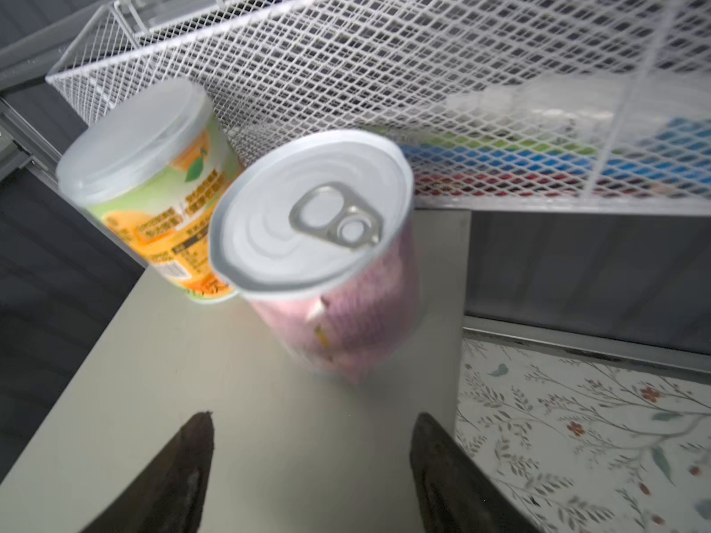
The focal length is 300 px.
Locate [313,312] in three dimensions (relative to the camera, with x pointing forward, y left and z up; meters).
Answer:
(0.087, 0.013, -0.013)

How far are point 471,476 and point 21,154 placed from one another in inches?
29.13

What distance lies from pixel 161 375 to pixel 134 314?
5.5 cm

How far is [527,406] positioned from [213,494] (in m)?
0.423

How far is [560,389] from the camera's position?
43.1 cm

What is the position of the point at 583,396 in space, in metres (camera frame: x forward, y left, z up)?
(0.422, -0.278, -0.152)

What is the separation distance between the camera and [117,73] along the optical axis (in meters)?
0.153

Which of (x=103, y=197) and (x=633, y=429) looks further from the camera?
(x=633, y=429)

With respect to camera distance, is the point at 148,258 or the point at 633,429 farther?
the point at 633,429

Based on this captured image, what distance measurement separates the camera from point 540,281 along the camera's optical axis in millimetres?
414

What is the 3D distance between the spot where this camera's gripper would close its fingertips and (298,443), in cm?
3.2

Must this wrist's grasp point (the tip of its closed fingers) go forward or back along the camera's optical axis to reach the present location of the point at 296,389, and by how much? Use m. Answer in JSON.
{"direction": "forward", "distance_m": 0.037}

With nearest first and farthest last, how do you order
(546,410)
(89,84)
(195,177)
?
(195,177) < (89,84) < (546,410)

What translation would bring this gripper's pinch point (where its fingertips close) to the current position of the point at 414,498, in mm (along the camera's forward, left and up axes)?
(10, -34, -23)

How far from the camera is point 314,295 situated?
0.083 m

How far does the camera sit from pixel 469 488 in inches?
2.80

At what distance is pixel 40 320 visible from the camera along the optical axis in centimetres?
49.8

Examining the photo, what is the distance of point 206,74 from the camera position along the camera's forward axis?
0.143 meters

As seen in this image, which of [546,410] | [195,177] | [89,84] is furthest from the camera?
[546,410]

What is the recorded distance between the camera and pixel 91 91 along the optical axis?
0.558ft

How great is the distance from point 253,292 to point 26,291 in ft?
2.298

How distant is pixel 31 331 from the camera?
48.7cm

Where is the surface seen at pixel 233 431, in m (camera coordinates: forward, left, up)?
(0.126, 0.054, -0.068)

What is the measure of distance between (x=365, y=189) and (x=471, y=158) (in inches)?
4.02

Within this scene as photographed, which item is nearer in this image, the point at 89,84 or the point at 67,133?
the point at 89,84

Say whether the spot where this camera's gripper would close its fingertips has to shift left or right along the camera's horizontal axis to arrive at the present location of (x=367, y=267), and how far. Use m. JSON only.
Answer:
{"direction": "right", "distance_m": 0.018}

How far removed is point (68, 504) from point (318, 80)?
0.731ft
